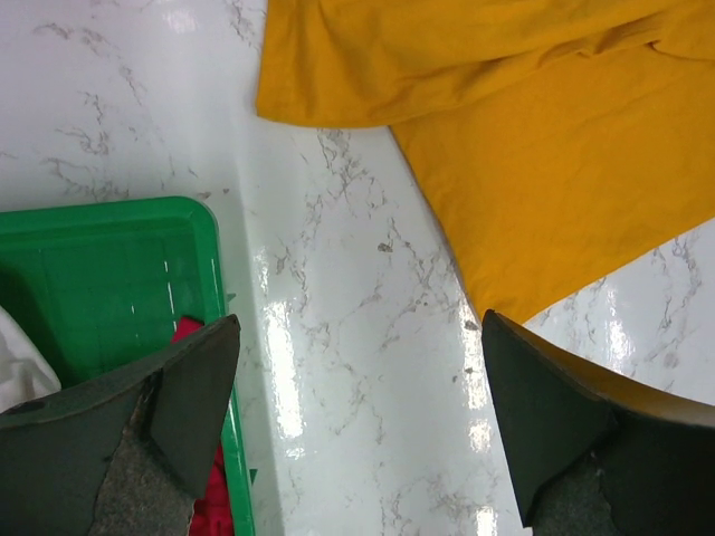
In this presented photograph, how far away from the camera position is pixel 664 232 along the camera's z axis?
0.321m

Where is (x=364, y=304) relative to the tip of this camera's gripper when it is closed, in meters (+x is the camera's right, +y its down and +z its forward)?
(0.002, 0.006, 0.158)

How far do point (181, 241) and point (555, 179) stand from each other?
26.1cm

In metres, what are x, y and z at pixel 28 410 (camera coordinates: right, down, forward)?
(-0.055, 0.023, 0.071)

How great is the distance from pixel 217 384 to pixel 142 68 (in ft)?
0.793

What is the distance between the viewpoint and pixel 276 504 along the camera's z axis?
12.49 inches

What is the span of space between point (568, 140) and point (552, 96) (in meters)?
0.032

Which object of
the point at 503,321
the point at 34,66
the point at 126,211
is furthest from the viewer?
the point at 34,66

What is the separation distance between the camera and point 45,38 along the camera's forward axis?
26.8 centimetres

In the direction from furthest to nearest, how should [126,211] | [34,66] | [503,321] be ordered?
[34,66]
[126,211]
[503,321]

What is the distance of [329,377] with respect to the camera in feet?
1.020

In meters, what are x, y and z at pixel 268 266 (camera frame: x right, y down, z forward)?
(-0.065, -0.002, 0.298)

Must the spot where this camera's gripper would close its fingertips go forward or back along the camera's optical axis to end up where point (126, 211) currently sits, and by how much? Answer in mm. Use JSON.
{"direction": "forward", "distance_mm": 77}

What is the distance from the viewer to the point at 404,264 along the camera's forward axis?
30.8 centimetres

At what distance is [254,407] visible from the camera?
0.308 metres

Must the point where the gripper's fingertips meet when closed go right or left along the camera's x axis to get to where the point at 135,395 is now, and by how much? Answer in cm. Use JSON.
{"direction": "left", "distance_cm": 4.1}

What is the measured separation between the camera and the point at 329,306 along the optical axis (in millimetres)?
305

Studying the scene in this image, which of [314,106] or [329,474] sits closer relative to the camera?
[314,106]

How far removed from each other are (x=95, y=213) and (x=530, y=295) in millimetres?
278

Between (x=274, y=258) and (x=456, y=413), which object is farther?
(x=456, y=413)

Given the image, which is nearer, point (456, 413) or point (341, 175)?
point (341, 175)

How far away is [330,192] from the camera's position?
11.68 inches

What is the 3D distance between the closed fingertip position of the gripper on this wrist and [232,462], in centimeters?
15.9

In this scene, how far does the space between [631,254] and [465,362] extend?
0.147 metres

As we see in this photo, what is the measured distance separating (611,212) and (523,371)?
10.08 inches

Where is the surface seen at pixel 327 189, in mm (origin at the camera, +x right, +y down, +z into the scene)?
(-24, -54, 296)

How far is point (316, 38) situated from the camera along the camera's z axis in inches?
10.52
